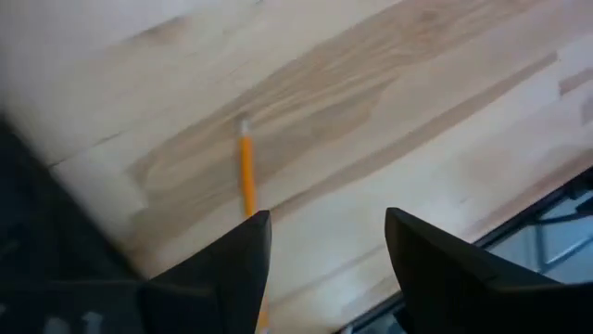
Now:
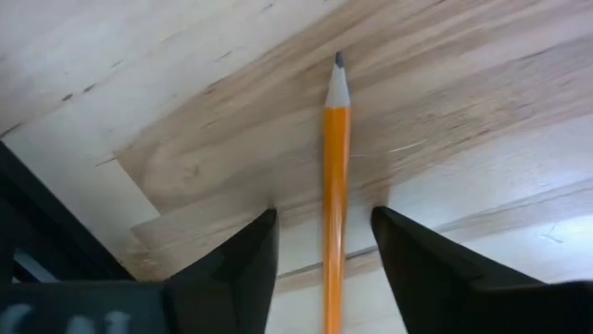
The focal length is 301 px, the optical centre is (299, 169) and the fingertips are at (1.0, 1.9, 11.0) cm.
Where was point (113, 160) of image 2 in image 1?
[126, 171]
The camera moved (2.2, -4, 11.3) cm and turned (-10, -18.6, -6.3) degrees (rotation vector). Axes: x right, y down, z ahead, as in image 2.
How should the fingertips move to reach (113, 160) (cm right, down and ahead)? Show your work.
In image 1: (126, 171)
Lens distortion: small
With the camera's turn undone = (126, 171) rotated by (10, 18.6, 6.3) degrees = (241, 108)
Parallax in x = 241 - 113 = 128 px
Pixels from centre = 241 - 299 = -58 px
Depth = (focal length * move right - pixels from centre * move ahead) / parallax = (301 * 2.2 - (-58) * 11.3) / 128 = (662.2 - (-655.4)) / 128 = 1317.6 / 128 = 10.3 cm
Right of the camera = (x - centre x) * depth / focal length = (113 - 299) * 10.3 / 301 = -6.4 cm
Down from the camera = (y - centre y) * depth / focal length = (160 - 169) * 10.3 / 301 = -0.3 cm
From the fingertips = (right, down, depth) - fingertips = (-6.4, -0.3, 10.3) - (1.0, 1.9, 11.0) = (-7.4, -2.2, -0.7) cm
Would the fingertips close on that exact spot? no
